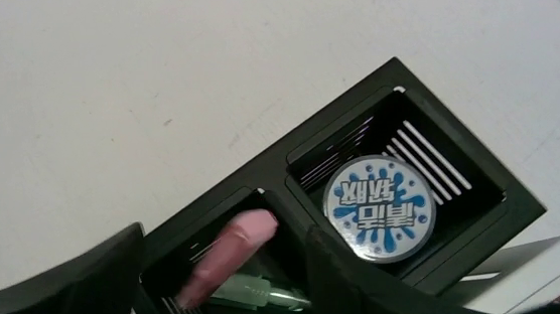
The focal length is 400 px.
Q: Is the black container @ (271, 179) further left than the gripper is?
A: no
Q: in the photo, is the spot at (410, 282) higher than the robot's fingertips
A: No.
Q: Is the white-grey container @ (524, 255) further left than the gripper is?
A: no
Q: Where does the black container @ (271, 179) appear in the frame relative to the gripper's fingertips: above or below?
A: In the frame, the black container @ (271, 179) is above the gripper's fingertips.
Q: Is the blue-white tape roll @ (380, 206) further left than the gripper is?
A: no
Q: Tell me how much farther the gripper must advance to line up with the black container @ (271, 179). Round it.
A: Looking down the gripper's axis, the fingertips are behind the black container @ (271, 179) by 5 centimeters.
